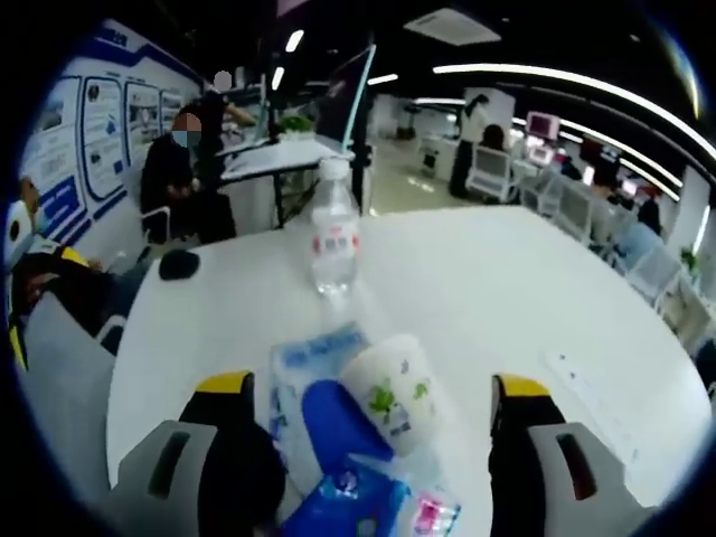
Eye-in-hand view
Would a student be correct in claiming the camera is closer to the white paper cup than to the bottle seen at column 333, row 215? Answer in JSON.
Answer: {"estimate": "yes"}
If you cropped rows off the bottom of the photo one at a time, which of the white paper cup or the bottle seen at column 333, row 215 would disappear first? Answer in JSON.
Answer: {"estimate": "the white paper cup"}
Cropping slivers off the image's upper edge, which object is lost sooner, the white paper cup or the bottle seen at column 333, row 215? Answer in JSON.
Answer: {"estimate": "the bottle"}
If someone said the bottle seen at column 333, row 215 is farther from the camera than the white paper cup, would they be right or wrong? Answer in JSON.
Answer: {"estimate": "right"}
